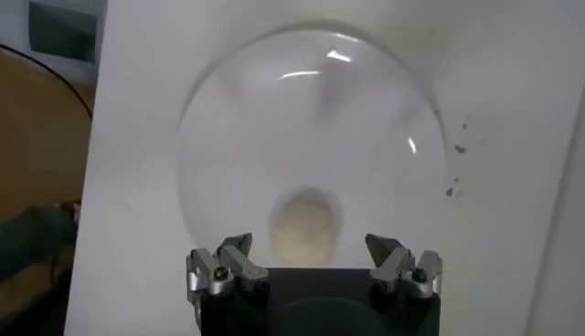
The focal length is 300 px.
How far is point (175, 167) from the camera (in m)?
0.33
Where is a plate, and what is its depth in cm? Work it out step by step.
Position in the image: (309, 117)
Endpoints: (179, 147), (443, 149)
Size in pixels = √((443 − 179)² + (149 − 147)²) = 264 px
Actual size ≈ 30.7 cm
Depth = focal length × actual size / size in pixels = 300 × 30.7 / 264 = 34.9 cm
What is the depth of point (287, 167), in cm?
36.1
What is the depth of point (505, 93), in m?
0.38
